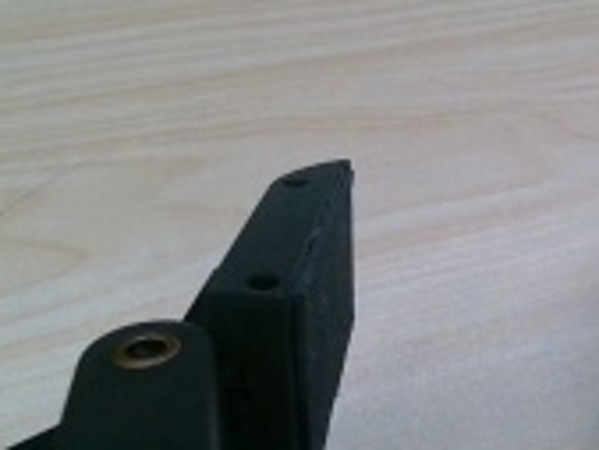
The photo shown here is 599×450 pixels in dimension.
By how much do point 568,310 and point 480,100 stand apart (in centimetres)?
7.0

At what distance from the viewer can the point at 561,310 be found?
0.172m

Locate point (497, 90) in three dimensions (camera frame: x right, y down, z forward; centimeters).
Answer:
(5.7, -3.9, 21.5)

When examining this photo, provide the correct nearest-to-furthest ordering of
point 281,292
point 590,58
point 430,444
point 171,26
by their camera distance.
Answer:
point 281,292 → point 430,444 → point 590,58 → point 171,26

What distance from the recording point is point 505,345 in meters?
0.168

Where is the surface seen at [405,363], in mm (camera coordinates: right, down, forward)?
(24, 30, 168)

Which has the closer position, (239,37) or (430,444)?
(430,444)

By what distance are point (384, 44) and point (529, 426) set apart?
123 millimetres

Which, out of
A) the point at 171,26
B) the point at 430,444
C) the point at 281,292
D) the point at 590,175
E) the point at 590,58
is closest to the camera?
the point at 281,292

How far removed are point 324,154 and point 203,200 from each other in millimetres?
33

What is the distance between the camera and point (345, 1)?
24.2 cm

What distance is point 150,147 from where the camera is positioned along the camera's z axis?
21.3 centimetres

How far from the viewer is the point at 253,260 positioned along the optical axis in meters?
0.088

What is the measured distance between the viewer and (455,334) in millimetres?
171

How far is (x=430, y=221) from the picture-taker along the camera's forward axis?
0.190 meters

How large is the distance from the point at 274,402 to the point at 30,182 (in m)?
0.143

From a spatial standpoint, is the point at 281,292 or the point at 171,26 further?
the point at 171,26

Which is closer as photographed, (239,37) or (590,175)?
(590,175)

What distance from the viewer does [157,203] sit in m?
0.201

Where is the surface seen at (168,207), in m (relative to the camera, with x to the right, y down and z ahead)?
(-0.031, -0.004, 0.200)

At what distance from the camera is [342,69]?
0.225 m

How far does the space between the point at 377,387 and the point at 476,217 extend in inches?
2.04

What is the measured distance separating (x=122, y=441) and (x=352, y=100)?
16.2 centimetres
